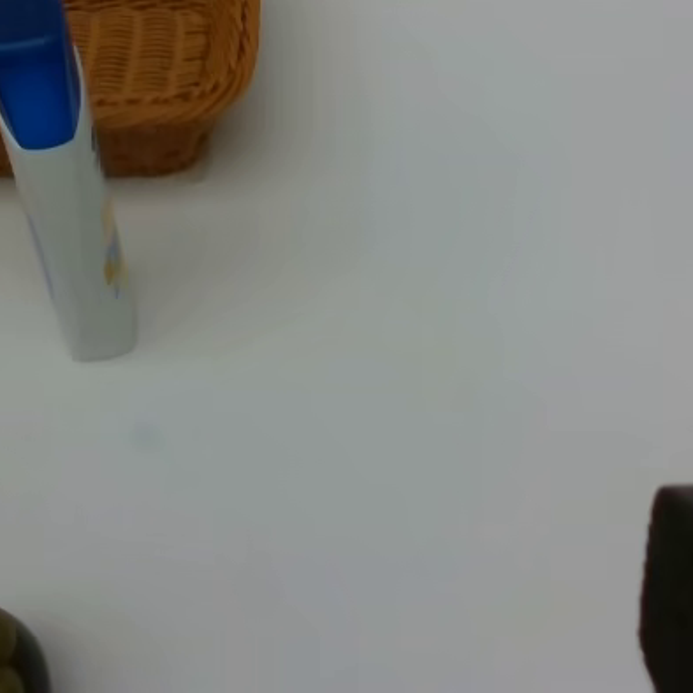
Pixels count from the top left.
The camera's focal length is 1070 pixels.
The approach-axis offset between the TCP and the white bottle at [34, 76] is 10.1 inches.
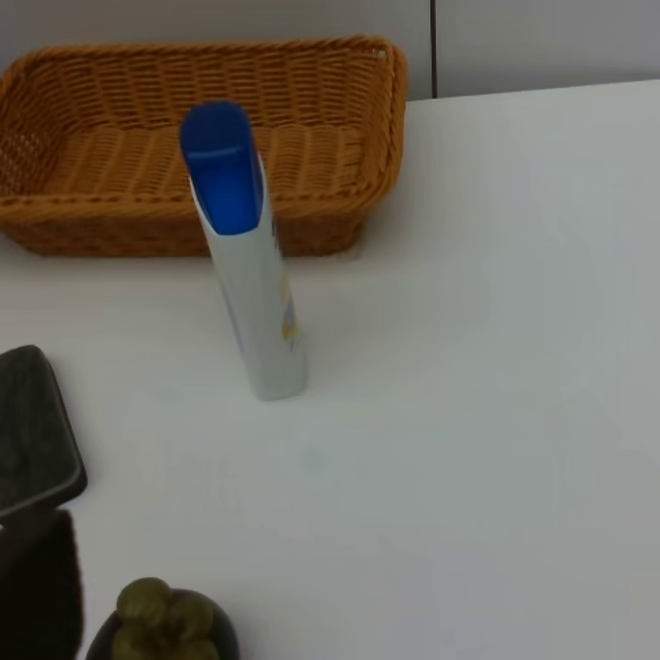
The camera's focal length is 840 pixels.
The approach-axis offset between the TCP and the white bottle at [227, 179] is 10.1 inches.
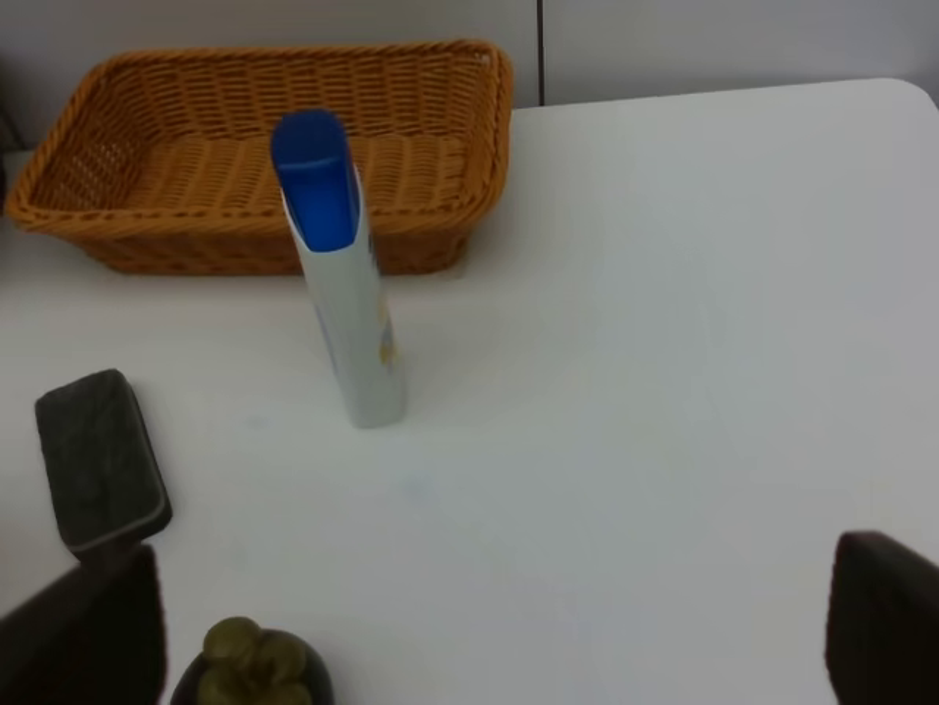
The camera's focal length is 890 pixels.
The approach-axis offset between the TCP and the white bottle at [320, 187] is 10.1 inches.
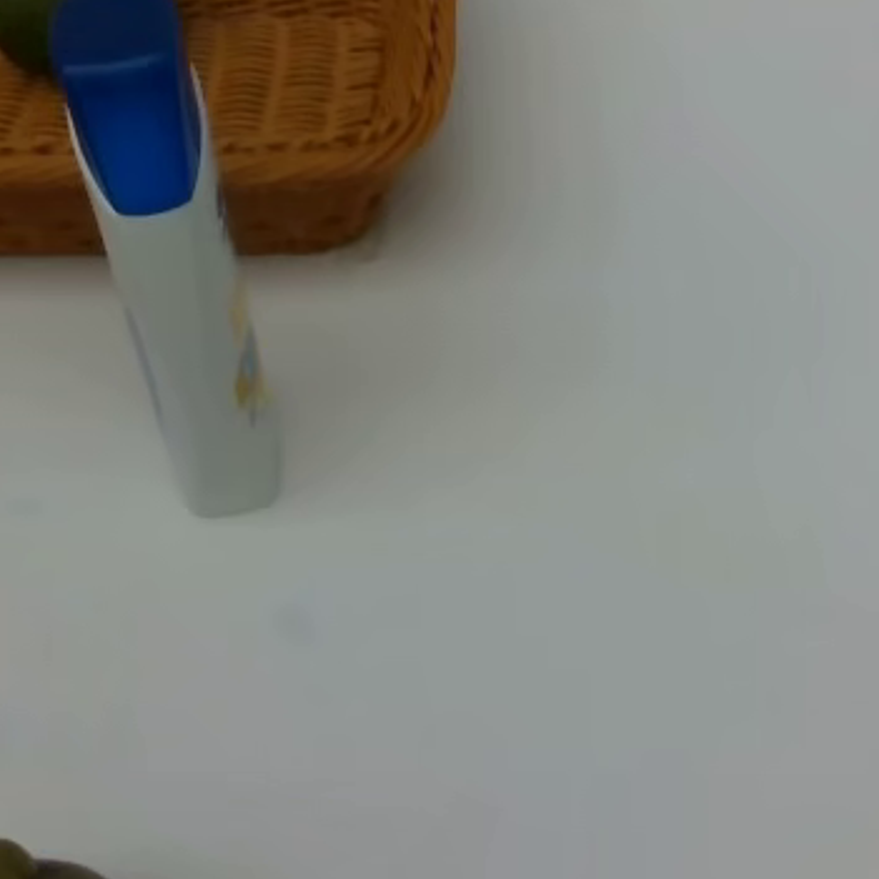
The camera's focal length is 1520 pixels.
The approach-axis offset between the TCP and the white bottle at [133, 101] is 10.1 inches.
